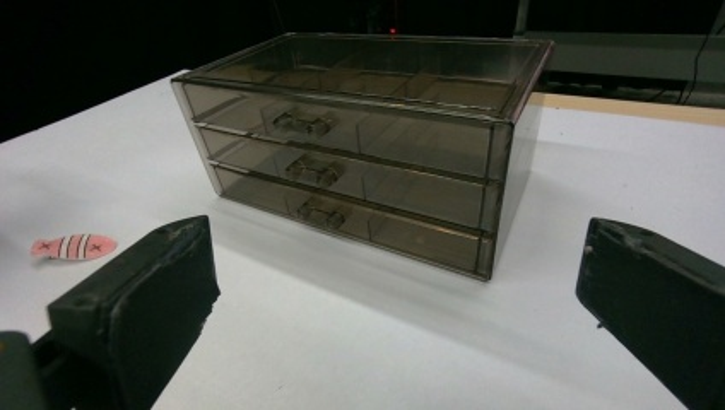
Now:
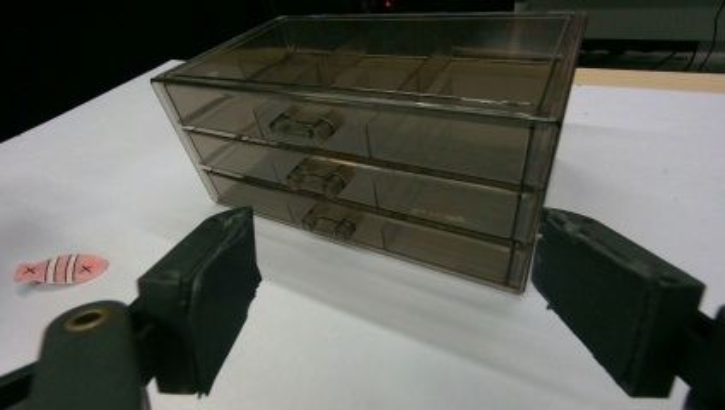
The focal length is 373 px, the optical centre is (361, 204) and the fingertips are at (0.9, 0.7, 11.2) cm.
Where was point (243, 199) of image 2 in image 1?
[244, 192]
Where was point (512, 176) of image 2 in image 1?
[477, 171]
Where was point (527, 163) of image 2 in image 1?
[489, 159]
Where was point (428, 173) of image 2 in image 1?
[407, 167]
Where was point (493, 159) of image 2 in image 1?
[462, 156]
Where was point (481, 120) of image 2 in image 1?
[454, 121]
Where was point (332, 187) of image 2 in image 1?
[325, 179]
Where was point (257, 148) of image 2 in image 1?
[263, 144]
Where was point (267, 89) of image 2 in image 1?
[274, 91]
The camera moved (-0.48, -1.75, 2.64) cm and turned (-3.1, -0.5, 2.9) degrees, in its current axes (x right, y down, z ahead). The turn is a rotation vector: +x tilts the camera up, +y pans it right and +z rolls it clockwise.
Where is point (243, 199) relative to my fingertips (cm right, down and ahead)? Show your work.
Same point in image 1: (244, 192)
Lens distortion: small
Corrected for the turn = (244, 192) rotated by (3.1, 0.5, -2.9) degrees = (246, 178)
Shift in y = 178 − 199 = -21 px
Pixels from centre = 178 − 204 = -26 px
Depth = (focal length × move down − pixels from centre × move ahead) ÷ shift = (373 × (-1.75) − (-26) × 2.64) ÷ (-21) = (-652.75 − (-68.64)) ÷ (-21) = -584.11 ÷ (-21) = 27.8 cm
Right of the camera = (x − centre x) × depth ÷ focal length = (243 − 361) × 27.8 ÷ 373 = -8.8 cm
Down from the camera = (y − centre y) × depth ÷ focal length = (199 − 204) × 27.8 ÷ 373 = -0.4 cm
From the fingertips = (right, down, depth) − fingertips = (-8.8, -0.4, 27.8) − (0.9, 0.7, 11.2) = (-9.7, -1.1, 16.6) cm
Between the fingers? no
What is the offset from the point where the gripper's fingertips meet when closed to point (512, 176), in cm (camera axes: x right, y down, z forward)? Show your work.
Same point in image 1: (477, 171)
Lens distortion: small
Corrected for the turn = (477, 171) rotated by (3.1, 0.5, -2.9) degrees = (479, 144)
Shift in x = 479 − 512 = -33 px
Pixels from centre = 479 − 361 = 118 px
Depth = (focal length × move right − pixels from centre × move ahead) ÷ shift = (373 × (-0.48) − 118 × 2.64) ÷ (-33) = (-179.04 − 311.52) ÷ (-33) = -490.56 ÷ (-33) = 14.9 cm
Right of the camera = (x − centre x) × depth ÷ focal length = (512 − 361) × 14.9 ÷ 373 = 6.0 cm
Down from the camera = (y − centre y) × depth ÷ focal length = (176 − 204) × 14.9 ÷ 373 = -1.1 cm
From the fingertips = (right, down, depth) − fingertips = (6.0, -1.1, 14.9) − (0.9, 0.7, 11.2) = (5.1, -1.8, 3.7) cm
Between the fingers? no
